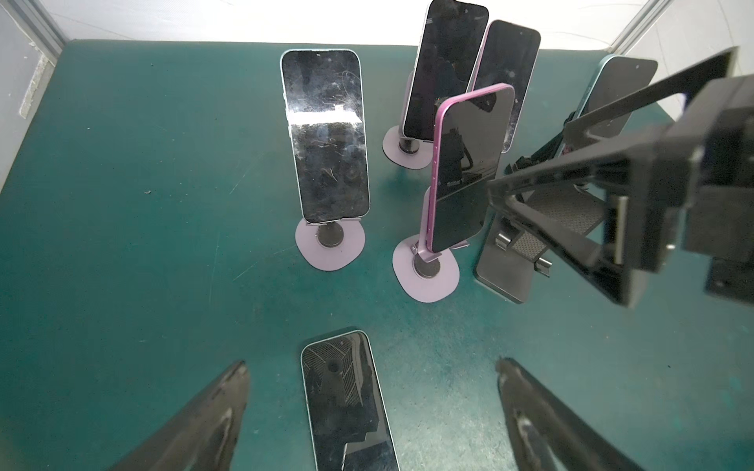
How far sideways must you move the gripper to be aligned with the teal-edged phone seen at (326,134)? In centimetres, please. Format: JSON Positive means right.
Answer:
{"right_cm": -4.0}
lateral/vertical alignment correction for the flat phone seen at (346,399)
In centimetres, please. Format: JSON Use signs: + is right and up.
Answer:
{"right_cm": -2.3, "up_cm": -17.0}
left or right for the empty black stand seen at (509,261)
Format: JSON
Answer:
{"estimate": "right"}
What forward advance puts the fingertips level with the empty black stand? In centimetres, please. Format: JSON
Answer:
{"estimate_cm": 22.7}
If the end effector travels 40 cm straight along where it's pointed, does it stop short of the teal-edged phone seen at (326,134)? Format: JSON
Answer:
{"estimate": false}
What's the depth of the flat phone seen at (346,399) in this frame? In centimetres, please. Format: JSON
Answer:
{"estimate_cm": 25.7}
